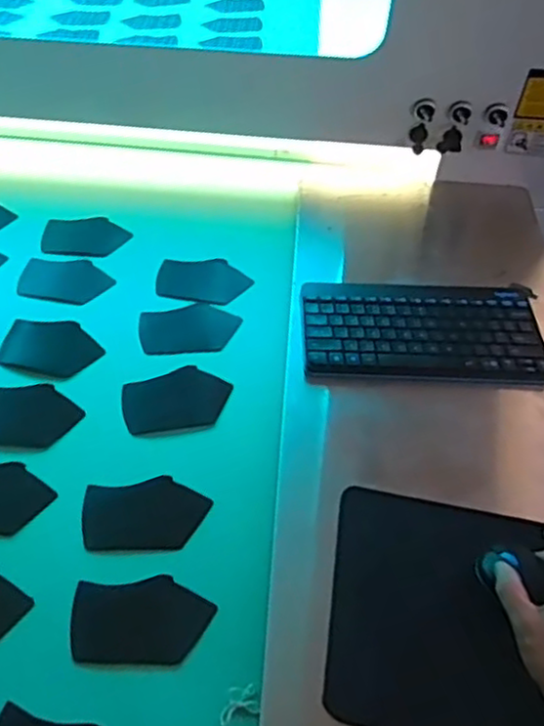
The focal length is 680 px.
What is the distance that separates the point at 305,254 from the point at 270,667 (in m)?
0.541

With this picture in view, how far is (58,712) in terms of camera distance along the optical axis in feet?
2.045

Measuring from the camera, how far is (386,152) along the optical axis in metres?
1.042

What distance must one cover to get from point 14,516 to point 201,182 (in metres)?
0.604

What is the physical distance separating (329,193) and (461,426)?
16.21 inches

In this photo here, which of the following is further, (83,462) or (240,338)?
(240,338)

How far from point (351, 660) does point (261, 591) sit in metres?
0.100

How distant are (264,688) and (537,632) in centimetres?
23.0

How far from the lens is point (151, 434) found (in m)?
0.803

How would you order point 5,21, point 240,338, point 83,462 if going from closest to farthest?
point 83,462
point 240,338
point 5,21

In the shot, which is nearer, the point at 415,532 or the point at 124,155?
the point at 415,532

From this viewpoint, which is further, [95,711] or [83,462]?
[83,462]

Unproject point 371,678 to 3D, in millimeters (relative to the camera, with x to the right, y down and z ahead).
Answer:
(81, 262, 639)

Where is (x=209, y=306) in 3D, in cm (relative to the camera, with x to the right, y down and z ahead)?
(-8.7, -8.1, 93.1)

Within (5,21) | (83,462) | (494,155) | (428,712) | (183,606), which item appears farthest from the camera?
(5,21)

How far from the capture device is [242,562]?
71.0cm

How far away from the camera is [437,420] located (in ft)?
2.733

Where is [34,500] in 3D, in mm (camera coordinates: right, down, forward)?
(-255, 143, 736)

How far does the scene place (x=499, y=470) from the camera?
2.763 ft

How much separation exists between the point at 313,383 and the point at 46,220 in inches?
19.58

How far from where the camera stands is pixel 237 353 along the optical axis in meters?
0.876

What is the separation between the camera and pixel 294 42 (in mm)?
1387

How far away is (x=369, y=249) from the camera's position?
1088mm
